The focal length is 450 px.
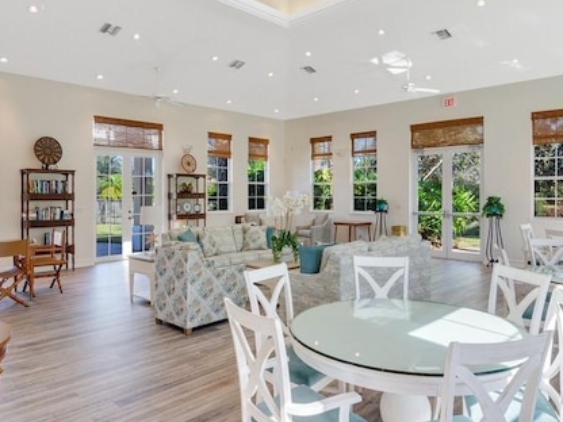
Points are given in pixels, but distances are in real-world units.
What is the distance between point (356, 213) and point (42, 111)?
280 inches

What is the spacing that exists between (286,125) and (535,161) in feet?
21.0

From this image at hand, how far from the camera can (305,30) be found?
761 centimetres

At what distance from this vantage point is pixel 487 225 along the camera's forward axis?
353 inches

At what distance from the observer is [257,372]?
1919mm

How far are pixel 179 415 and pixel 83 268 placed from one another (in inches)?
246

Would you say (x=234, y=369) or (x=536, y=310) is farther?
(x=234, y=369)

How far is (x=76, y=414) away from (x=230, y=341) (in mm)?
1591

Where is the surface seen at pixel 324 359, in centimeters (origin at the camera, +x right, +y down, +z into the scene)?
(18, 63, 198)

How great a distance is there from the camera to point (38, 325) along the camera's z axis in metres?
4.96

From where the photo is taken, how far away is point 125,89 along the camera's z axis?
903cm

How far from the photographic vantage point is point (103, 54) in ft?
25.0

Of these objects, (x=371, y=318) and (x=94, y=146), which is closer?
(x=371, y=318)

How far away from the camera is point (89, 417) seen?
3.01 m

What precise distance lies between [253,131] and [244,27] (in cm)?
448

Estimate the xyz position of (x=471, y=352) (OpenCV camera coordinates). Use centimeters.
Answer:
(61, 45, 149)

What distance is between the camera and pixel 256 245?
6725mm

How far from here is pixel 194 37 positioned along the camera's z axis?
7.53 meters

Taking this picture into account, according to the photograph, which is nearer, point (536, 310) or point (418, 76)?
point (536, 310)

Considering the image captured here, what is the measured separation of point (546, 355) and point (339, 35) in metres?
7.04

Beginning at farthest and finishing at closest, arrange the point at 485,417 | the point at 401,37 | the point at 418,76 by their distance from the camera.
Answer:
the point at 418,76 → the point at 401,37 → the point at 485,417

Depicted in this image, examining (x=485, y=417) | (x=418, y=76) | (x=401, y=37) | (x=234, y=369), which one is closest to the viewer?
(x=485, y=417)

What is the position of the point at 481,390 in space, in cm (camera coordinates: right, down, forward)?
(66, 59, 154)
